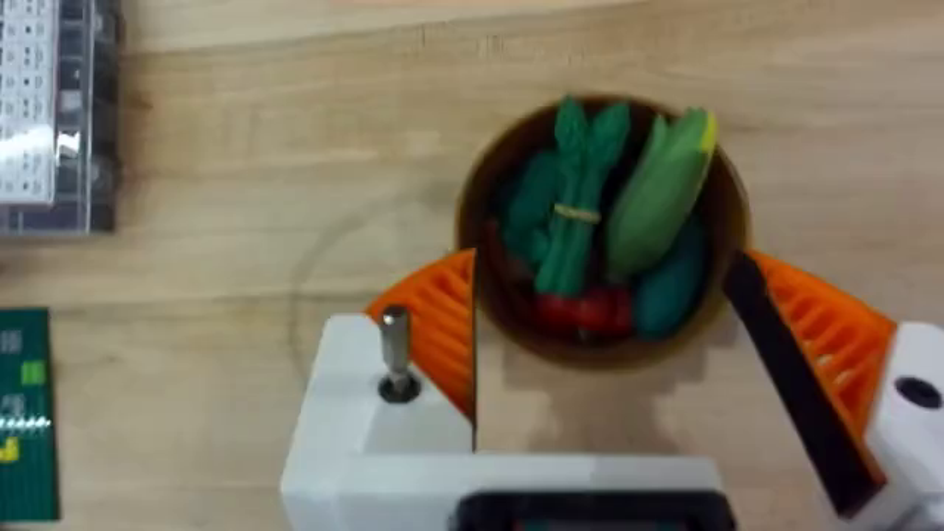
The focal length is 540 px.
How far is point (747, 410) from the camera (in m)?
0.336
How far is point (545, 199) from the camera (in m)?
0.307
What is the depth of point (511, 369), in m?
0.356
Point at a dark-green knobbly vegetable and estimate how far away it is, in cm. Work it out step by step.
Pixel: (670, 282)
Edges: (636, 330), (706, 246)
Size in the image = sqrt((706 - 636)**2 + (330 - 246)**2) = 109 px
Physical size ~ 6.0 cm
Depth = focal length * physical size / size in the image = 540 * 6.0 / 109 = 29.7 cm
